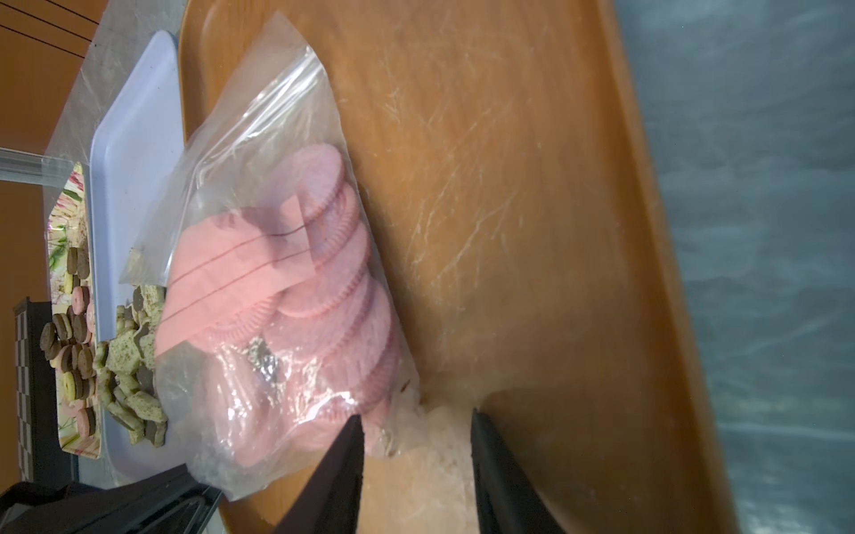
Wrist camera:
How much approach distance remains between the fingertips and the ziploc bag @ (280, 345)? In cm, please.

1.6

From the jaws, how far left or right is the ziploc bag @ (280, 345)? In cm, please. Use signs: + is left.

+4.7

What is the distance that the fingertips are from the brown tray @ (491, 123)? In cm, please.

9.4

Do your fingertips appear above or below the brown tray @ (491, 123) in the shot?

below

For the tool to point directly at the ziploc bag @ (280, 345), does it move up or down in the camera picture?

up

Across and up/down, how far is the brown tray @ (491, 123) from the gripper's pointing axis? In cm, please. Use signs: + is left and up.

(-2.2, +8.2)

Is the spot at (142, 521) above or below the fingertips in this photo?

below

